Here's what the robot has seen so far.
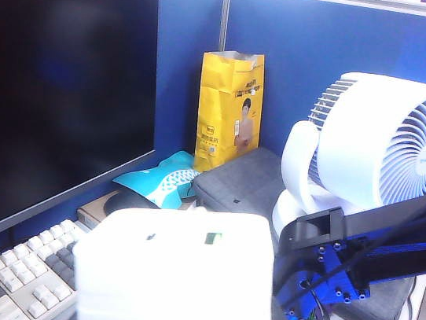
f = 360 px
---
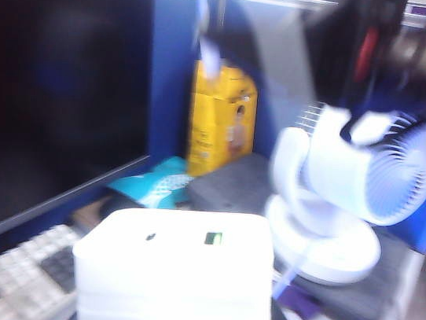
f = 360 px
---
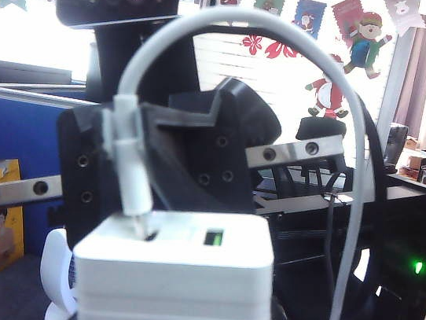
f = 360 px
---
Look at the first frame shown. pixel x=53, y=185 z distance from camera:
478 millimeters
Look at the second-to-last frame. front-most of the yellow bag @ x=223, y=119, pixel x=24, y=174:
pixel x=24, y=174
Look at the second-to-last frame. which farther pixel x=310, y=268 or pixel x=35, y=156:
pixel x=310, y=268
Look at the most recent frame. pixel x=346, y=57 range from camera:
1651 millimeters
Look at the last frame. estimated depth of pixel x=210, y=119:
158 millimeters
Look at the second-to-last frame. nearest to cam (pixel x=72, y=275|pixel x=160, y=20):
pixel x=72, y=275
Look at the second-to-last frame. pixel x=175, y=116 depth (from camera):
870 millimeters
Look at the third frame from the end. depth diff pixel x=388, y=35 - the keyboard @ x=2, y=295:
171 millimeters
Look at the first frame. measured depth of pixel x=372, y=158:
447 millimeters
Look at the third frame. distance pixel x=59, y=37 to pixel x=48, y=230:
1255 millimeters
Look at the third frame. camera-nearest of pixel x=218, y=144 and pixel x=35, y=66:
pixel x=218, y=144
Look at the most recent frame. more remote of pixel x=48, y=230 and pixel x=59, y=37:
pixel x=59, y=37
